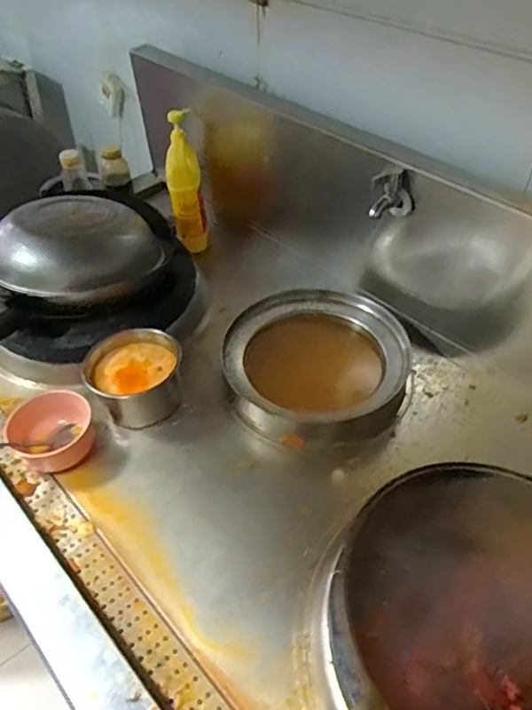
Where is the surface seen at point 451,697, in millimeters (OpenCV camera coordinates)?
(181, 334, 556)

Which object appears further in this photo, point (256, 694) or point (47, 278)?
point (47, 278)

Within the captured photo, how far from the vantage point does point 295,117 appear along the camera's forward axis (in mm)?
1221

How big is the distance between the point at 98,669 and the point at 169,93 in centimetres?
115.4

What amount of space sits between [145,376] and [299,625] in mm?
452

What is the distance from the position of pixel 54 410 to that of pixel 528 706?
716 mm

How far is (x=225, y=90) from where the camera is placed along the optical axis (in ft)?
3.965

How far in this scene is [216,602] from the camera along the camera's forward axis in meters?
0.716

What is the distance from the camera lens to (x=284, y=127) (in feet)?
4.033

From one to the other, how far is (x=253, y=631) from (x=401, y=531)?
234 mm

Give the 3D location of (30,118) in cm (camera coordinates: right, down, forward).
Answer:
(-83.3, -83.6, 201.5)

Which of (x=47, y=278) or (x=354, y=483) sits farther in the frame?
(x=47, y=278)

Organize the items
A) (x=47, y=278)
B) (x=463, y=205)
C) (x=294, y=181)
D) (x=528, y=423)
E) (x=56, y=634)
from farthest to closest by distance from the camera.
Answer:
(x=294, y=181) > (x=463, y=205) > (x=47, y=278) > (x=528, y=423) > (x=56, y=634)

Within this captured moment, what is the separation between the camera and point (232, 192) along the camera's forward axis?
128.1cm

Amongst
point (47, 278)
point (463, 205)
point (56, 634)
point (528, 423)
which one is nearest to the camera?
point (56, 634)

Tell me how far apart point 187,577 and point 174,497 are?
0.422 feet

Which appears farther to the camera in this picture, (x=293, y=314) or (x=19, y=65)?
(x=19, y=65)

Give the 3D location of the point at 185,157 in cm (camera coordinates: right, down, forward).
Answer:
(-16.3, -40.1, 115.9)

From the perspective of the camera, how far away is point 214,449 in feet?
2.928

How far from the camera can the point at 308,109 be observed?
4.013 feet

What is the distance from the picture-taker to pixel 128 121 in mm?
1672

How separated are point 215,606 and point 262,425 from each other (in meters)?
0.284

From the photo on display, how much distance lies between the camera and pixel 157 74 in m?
1.258
